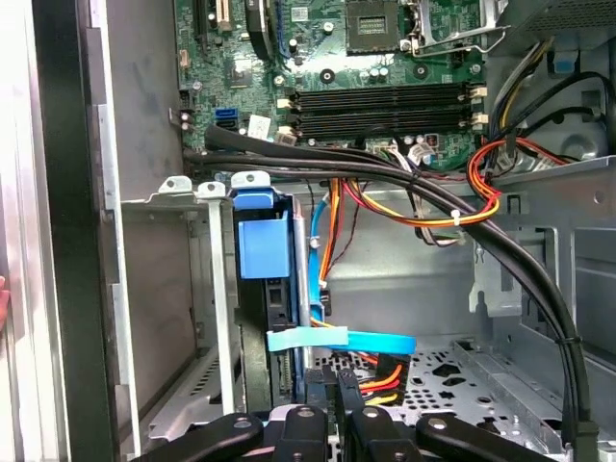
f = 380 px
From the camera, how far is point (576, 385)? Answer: 7.4 inches
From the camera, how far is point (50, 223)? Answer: 6.2 inches
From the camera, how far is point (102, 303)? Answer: 6.2 inches
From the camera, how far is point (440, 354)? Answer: 12.4 inches
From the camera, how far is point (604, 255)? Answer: 9.6 inches
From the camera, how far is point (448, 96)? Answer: 11.8 inches
